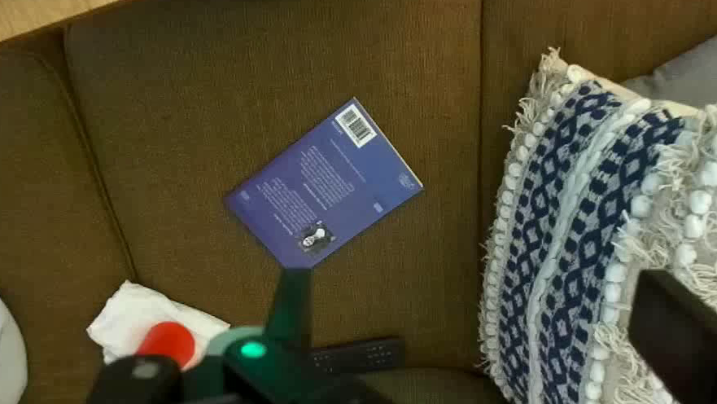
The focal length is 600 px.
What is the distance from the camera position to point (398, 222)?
0.85 meters

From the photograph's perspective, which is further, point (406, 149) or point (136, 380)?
point (406, 149)

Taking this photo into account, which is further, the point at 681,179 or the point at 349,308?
the point at 349,308

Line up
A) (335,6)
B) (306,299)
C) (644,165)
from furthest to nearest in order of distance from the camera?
(335,6) → (644,165) → (306,299)

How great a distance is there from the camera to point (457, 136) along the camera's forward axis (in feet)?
2.66

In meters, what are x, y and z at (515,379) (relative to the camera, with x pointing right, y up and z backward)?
(0.203, -0.229, -0.762)

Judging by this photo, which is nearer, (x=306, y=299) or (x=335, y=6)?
(x=306, y=299)

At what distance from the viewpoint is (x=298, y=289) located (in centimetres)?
14.4

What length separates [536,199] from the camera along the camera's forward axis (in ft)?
2.28

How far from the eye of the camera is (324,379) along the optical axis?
98 millimetres

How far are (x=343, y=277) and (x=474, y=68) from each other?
0.34 metres

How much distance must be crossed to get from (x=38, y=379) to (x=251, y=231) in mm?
443

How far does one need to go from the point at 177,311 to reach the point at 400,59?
1.616 ft

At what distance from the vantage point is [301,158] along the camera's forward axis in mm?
811

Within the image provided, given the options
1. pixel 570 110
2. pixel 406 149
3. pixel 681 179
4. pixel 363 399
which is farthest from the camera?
pixel 406 149

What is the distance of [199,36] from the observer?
2.533 ft

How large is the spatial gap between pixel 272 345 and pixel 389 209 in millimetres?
721

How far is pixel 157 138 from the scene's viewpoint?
82.0 centimetres

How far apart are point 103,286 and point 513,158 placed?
24.52 inches

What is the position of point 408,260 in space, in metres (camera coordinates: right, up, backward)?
(0.073, -0.085, -0.867)

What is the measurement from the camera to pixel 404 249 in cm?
86.1

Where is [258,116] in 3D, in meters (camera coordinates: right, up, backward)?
(-0.133, 0.112, -0.798)

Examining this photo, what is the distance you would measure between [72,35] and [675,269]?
2.488ft
